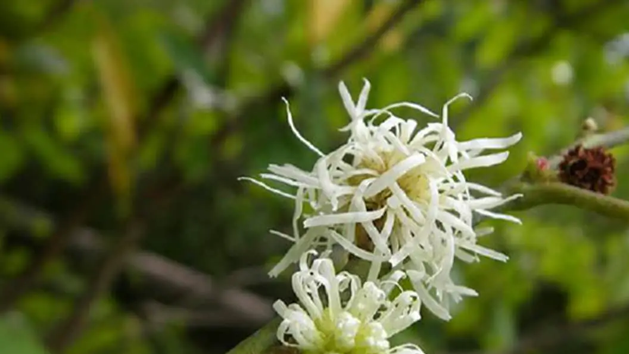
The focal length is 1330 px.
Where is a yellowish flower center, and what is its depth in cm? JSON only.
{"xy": [404, 182], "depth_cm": 14.2}
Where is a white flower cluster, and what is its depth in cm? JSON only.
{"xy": [385, 232], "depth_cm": 13.5}
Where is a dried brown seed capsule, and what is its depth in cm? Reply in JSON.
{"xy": [588, 168], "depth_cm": 14.6}
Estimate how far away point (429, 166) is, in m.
0.142
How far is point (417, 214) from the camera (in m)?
0.138
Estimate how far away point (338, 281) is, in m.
0.134
